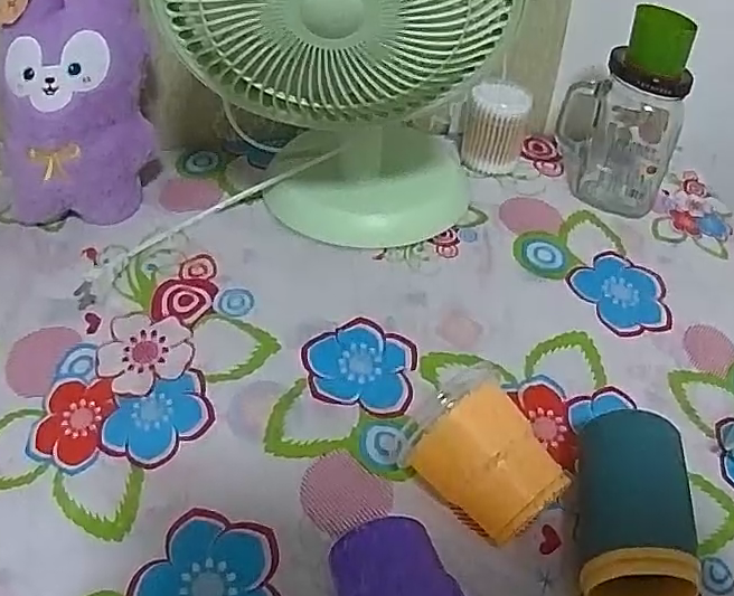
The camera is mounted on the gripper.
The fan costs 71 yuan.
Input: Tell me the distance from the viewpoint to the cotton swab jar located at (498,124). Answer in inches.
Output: 23.3in
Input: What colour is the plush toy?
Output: Purple
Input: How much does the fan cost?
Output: The fan costs 71 yuan.
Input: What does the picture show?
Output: A table with a flowery cloth holds a fan, a plush toy, a container of cotton swabs, a glass jar with a handle and several colourful cup-like items.
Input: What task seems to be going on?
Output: Possibly handling or sorting cups
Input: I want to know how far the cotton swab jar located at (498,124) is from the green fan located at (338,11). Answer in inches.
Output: 10.4in
